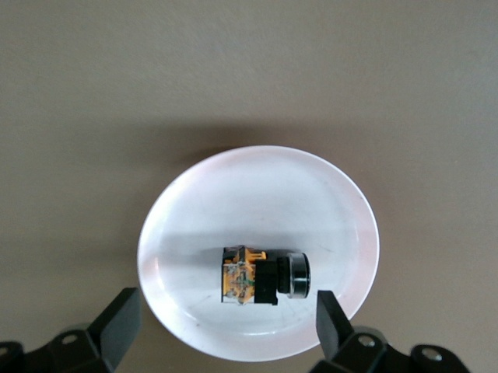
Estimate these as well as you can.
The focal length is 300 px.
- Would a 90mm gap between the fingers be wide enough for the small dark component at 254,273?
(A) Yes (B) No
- A
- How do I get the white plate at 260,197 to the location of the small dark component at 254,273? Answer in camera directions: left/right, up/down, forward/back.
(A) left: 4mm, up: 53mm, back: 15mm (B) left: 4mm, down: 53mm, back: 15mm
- B
